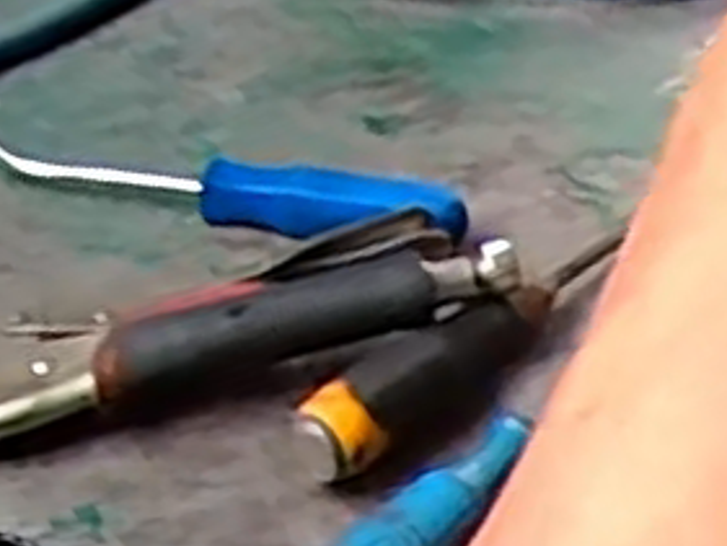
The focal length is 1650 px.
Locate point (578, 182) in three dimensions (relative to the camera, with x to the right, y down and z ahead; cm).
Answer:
(8.7, -3.7, 66.5)

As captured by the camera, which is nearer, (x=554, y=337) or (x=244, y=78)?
(x=554, y=337)

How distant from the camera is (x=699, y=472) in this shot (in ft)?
0.571

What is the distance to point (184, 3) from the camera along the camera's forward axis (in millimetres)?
754

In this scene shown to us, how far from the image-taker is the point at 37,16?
73.8 centimetres

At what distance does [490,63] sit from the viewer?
72.8 centimetres

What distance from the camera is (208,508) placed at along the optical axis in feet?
1.675

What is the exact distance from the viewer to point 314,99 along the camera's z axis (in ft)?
2.328

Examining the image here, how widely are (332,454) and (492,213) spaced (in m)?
0.170

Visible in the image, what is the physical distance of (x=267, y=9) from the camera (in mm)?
771

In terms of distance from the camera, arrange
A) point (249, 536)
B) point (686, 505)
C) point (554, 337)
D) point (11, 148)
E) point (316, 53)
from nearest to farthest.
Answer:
point (686, 505) < point (249, 536) < point (554, 337) < point (11, 148) < point (316, 53)

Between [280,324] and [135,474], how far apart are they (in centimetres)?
6.7

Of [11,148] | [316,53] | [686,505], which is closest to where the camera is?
[686,505]

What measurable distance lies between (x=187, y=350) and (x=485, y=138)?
0.668 feet

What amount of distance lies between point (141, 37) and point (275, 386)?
0.803 feet

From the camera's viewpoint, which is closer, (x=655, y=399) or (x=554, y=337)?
(x=655, y=399)

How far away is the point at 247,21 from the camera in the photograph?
0.756 meters

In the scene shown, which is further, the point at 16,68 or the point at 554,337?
the point at 16,68

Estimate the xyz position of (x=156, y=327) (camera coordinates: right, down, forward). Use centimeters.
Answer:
(-6.6, 1.7, 53.0)

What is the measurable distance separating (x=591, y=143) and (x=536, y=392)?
164mm

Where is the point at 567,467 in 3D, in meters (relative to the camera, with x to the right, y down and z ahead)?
(0.023, 0.022, 0.186)

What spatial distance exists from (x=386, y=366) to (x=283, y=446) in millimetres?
42

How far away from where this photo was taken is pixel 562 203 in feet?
2.128
